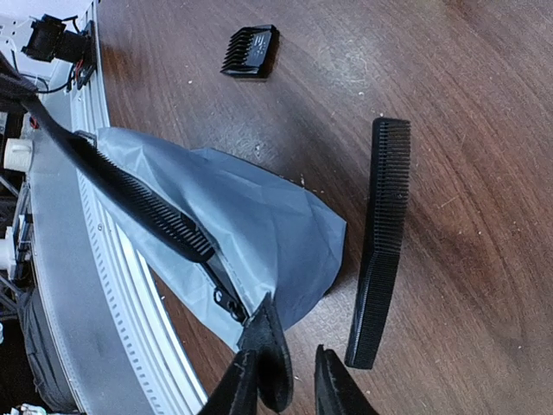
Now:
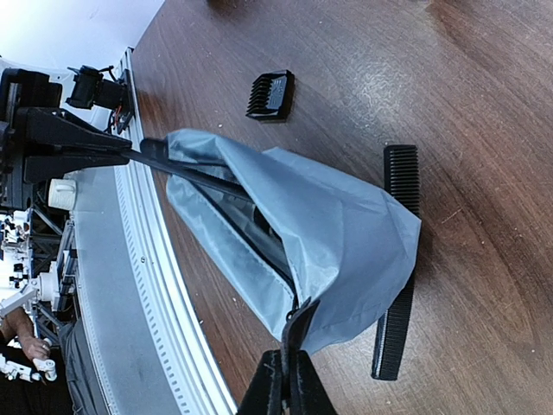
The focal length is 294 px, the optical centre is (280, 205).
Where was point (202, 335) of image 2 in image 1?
[164, 311]
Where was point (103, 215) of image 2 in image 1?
[59, 177]
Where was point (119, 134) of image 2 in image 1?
[78, 90]
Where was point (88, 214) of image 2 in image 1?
[44, 176]
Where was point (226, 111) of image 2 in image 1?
[198, 66]
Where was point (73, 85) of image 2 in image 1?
[31, 32]
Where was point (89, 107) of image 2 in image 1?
[49, 60]
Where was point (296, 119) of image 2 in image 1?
[279, 79]
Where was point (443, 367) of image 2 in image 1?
[428, 358]
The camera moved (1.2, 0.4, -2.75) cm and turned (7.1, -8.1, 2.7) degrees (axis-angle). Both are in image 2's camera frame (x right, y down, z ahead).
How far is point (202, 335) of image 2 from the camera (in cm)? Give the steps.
Match in image 1: (164, 311)
Lens distortion: too large to triangulate
Estimated depth: about 31.2 cm
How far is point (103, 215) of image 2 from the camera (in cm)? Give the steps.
Match in image 1: (59, 177)
Lens distortion: too large to triangulate
Estimated depth: about 56.9 cm
